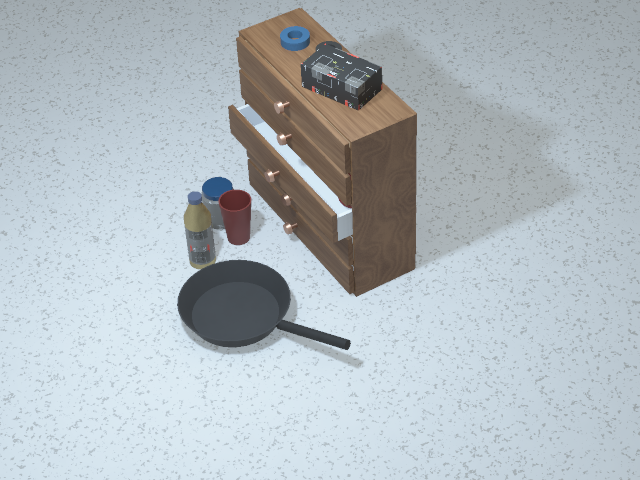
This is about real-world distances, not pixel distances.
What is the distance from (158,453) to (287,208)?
67.9cm

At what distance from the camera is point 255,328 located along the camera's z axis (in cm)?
315.0

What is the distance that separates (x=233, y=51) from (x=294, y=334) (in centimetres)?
101.9

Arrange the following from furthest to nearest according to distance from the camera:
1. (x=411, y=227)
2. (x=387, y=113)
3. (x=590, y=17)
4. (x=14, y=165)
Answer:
(x=590, y=17)
(x=14, y=165)
(x=411, y=227)
(x=387, y=113)

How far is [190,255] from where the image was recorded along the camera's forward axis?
10.748 ft

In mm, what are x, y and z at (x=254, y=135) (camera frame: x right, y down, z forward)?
(-141, -225, 3229)

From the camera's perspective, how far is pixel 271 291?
3.223 metres

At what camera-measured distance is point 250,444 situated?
293.0 cm

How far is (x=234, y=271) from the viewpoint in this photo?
127.86 inches

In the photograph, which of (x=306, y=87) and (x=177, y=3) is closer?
(x=306, y=87)

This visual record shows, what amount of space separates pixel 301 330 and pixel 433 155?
0.680 m

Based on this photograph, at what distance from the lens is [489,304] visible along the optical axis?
318.1cm

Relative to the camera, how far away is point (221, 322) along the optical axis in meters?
3.167

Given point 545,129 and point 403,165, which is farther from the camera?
point 545,129

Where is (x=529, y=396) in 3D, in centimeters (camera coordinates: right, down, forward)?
(41.8, 31.2, 299.2)

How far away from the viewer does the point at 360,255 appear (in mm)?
3137

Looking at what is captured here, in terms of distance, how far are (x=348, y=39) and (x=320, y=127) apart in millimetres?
953
